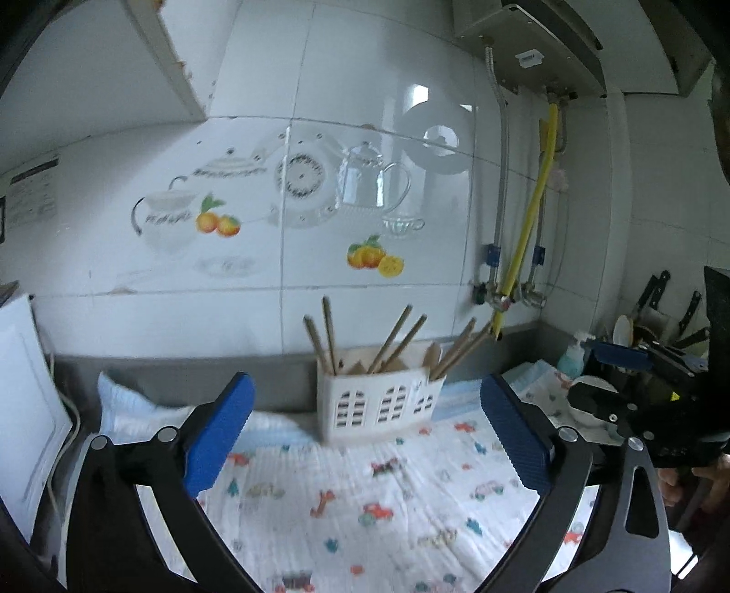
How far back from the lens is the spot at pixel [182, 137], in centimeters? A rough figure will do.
28

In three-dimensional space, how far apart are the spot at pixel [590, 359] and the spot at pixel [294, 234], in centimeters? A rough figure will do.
69

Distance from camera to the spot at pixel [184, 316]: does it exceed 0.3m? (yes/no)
yes

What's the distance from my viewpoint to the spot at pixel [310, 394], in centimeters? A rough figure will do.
44

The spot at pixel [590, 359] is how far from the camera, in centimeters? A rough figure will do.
50

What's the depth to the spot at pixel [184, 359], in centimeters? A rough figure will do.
36

